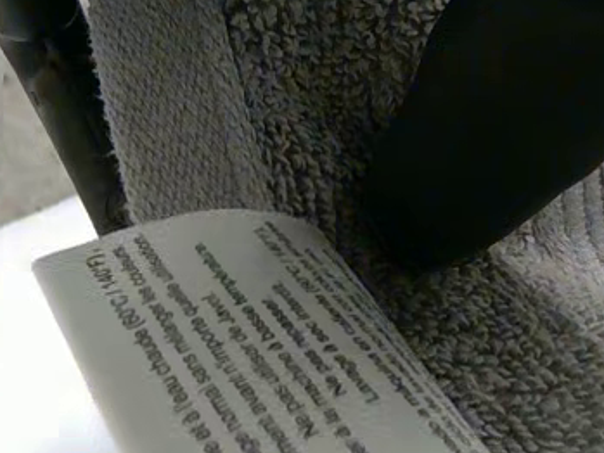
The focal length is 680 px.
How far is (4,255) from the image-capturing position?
0.49 m

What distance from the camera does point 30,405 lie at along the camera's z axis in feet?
1.07

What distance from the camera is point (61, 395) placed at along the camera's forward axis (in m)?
0.33

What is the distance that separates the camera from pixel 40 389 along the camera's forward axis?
1.105ft

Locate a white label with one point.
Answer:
[284, 415]

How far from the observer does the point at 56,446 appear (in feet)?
0.97

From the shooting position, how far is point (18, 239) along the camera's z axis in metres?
0.51
